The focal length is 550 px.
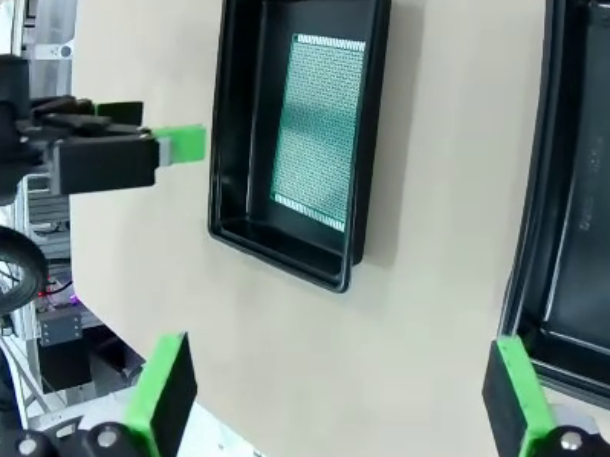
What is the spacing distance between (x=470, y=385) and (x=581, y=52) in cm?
19.0

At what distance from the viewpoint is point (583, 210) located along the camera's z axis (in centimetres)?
23.5

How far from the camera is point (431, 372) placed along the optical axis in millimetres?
314

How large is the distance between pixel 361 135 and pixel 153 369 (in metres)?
0.207

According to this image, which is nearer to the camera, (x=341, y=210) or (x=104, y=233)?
(x=341, y=210)

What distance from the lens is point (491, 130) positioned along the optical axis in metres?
0.267

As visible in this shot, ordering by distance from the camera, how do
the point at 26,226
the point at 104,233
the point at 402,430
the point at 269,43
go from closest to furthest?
the point at 402,430
the point at 269,43
the point at 104,233
the point at 26,226

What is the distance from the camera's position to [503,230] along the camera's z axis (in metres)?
0.270

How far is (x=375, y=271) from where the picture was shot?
33.5cm

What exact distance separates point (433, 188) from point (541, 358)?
0.112 metres

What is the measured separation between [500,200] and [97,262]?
53.0 centimetres

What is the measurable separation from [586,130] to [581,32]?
0.151ft

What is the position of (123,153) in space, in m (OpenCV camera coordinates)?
(-0.098, -0.039, 0.279)

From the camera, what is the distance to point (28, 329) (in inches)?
63.46

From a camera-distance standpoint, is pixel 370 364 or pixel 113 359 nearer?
pixel 370 364

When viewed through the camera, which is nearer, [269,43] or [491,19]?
[491,19]

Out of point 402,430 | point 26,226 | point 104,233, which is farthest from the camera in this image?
point 26,226

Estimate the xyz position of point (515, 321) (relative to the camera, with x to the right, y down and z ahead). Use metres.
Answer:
(0.097, 0.044, 0.238)

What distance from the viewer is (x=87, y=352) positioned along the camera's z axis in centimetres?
258.3

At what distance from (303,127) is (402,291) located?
128 mm

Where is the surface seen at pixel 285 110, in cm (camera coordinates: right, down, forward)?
(-1.4, -8.2, 37.3)

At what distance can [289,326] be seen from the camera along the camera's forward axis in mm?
401

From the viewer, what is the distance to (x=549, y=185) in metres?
0.224
